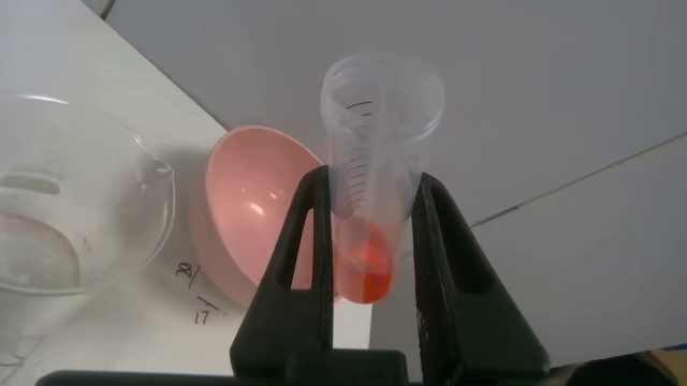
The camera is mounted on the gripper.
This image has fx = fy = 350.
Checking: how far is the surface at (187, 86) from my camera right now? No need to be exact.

roughly 0.33 meters

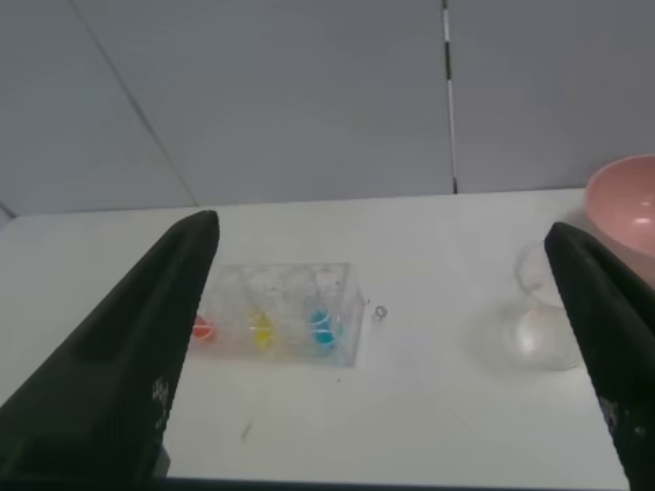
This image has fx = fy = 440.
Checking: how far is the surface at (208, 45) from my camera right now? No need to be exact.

roughly 0.51 meters

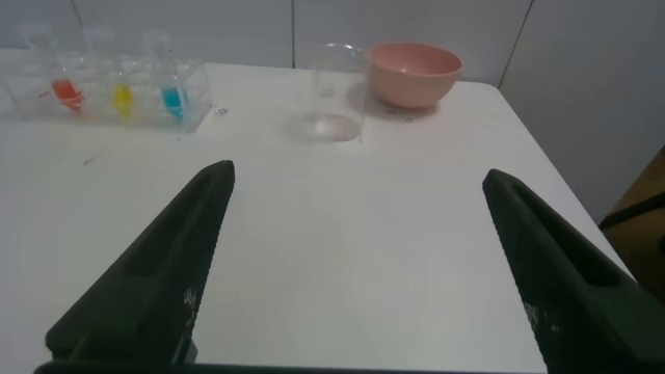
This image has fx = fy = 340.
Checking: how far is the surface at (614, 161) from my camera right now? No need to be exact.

roughly 0.74 meters

